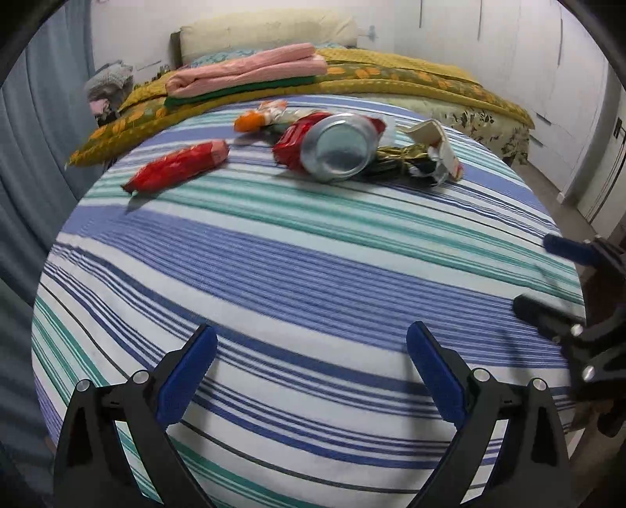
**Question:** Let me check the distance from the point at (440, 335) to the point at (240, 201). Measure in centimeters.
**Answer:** approximately 17.8 cm

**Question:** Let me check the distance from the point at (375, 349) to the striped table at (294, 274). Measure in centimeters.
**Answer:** approximately 6.6 cm

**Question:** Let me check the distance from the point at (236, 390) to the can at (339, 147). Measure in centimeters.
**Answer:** approximately 18.2 cm

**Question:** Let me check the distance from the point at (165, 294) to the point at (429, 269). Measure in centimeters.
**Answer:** approximately 17.7 cm

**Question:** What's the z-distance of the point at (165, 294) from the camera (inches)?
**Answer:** approximately 5.3 in

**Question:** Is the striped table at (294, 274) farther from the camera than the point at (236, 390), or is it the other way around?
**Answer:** the striped table at (294, 274)

